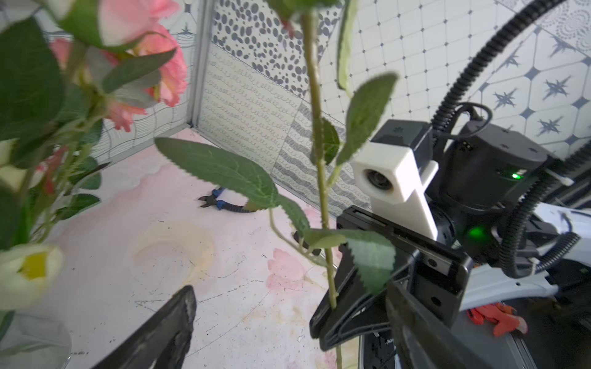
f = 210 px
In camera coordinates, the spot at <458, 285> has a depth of 6 inches.
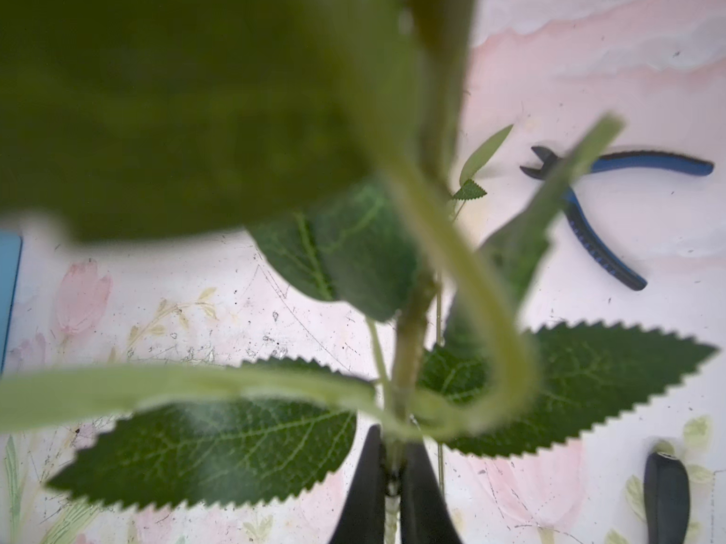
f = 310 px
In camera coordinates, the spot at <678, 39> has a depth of 11 inches.
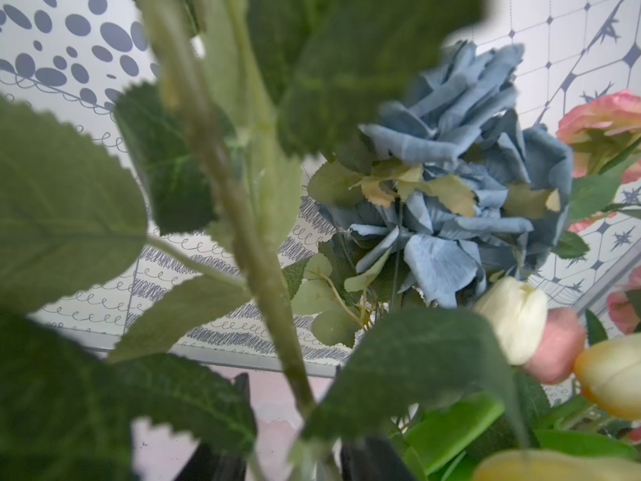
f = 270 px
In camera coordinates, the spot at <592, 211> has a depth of 8 inches.
